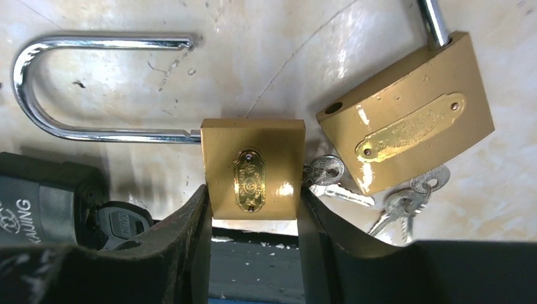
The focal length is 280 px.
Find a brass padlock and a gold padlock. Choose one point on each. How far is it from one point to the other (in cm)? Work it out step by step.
Brass padlock: pixel (411, 117), depth ~ 11.6 cm
Gold padlock: pixel (252, 148), depth ~ 11.8 cm
Offset across the image ~ 6.9 cm
Depth offset = 11.8 - 11.6 = 0.2 cm
Distance = sqrt(offset across the image**2 + depth offset**2) = sqrt(6.9**2 + 0.2**2) = 6.9 cm
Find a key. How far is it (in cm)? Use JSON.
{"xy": [332, 190], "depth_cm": 15.4}
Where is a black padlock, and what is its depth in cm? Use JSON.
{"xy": [52, 192], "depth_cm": 12.3}
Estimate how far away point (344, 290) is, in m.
0.066
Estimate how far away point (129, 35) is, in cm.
11.5
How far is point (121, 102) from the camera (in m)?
0.129
